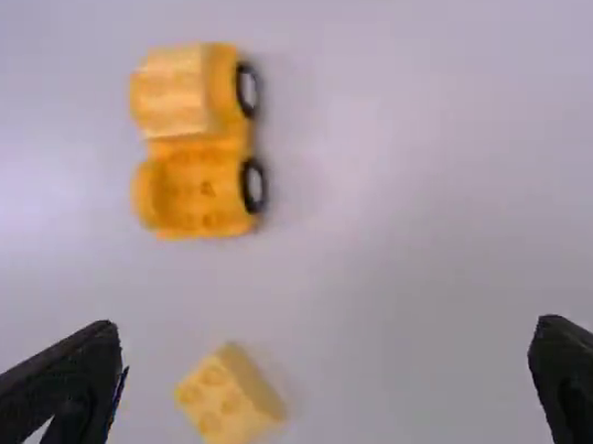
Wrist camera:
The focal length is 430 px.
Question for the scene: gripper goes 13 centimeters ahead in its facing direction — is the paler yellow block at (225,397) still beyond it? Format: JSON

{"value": false}

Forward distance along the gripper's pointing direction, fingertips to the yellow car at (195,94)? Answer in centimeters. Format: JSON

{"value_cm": 12.2}

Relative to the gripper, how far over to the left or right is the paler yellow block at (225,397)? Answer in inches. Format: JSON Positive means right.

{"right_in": -1.9}

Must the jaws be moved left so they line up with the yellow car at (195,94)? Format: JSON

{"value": true}

